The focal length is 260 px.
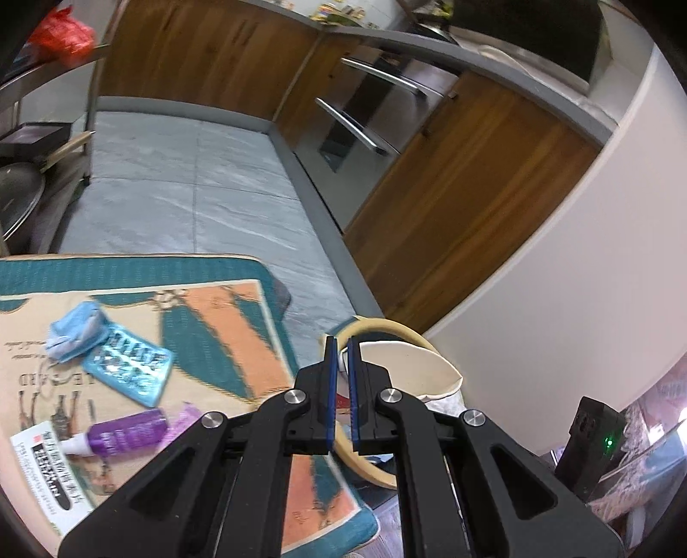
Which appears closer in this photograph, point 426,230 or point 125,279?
point 125,279

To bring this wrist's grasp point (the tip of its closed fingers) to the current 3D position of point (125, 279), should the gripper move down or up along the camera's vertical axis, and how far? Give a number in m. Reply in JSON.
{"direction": "up", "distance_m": 0.038}

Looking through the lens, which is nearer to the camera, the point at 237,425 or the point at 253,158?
the point at 237,425

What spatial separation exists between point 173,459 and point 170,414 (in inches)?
8.46

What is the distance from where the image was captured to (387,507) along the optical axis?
239 millimetres

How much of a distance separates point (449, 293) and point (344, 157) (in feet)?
1.891

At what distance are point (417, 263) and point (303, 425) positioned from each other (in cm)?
57.8

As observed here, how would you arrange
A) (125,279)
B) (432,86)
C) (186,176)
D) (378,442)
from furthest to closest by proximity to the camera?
(186,176) > (432,86) > (125,279) > (378,442)

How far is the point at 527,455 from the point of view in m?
0.044

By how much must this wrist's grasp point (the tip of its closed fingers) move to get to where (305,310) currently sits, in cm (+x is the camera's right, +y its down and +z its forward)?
(-9.2, 4.3, 57.1)

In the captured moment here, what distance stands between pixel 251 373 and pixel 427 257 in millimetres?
459

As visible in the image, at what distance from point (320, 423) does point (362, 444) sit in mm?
14

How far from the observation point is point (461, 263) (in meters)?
0.515

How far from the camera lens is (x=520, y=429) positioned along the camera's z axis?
0.979 feet

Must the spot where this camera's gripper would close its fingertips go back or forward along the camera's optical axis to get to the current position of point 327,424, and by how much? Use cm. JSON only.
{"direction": "back", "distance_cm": 6.3}

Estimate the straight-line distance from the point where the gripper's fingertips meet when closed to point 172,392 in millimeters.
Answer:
204

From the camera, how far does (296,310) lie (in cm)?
68.4

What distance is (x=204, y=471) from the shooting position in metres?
0.044

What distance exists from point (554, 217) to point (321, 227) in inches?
29.60

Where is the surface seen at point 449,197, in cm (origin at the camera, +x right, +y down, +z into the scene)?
(24.3, -18.8, 53.3)

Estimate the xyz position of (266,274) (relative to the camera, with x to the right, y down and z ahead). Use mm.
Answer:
(-112, -12, 394)

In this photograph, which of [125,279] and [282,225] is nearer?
[125,279]

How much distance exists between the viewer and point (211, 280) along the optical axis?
32.1 centimetres

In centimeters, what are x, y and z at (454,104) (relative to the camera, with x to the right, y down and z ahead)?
(27.8, -43.2, 49.1)

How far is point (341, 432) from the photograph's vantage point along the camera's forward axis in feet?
0.811

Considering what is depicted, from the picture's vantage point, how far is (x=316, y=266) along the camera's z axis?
84.0 centimetres

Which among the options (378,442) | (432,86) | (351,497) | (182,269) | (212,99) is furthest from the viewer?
(212,99)
